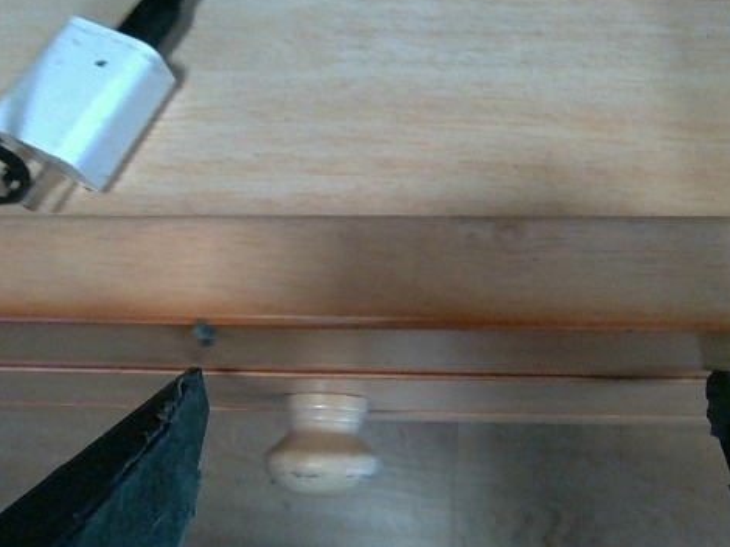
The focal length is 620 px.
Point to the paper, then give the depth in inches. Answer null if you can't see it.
null
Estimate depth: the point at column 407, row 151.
7.6 inches
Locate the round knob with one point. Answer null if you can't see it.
column 323, row 437
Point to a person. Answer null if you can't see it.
null
